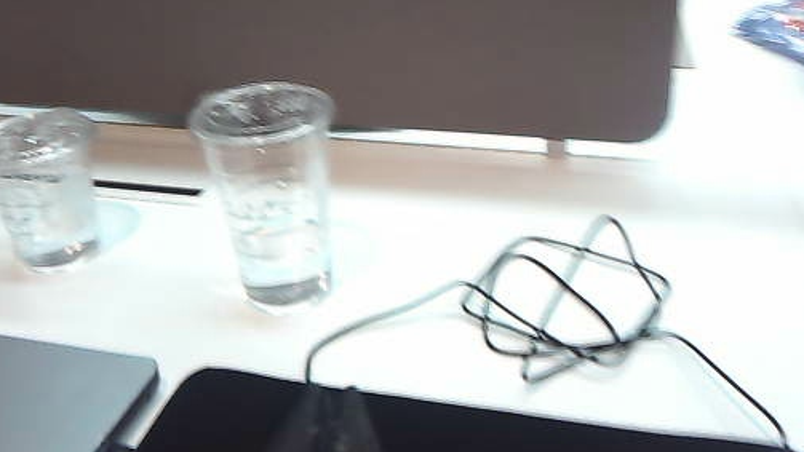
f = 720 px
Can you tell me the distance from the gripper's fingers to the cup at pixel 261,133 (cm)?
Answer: approx 37.5 cm
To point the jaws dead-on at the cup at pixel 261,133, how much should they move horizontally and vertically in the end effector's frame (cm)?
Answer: 8.8 cm to the left, 15.8 cm down
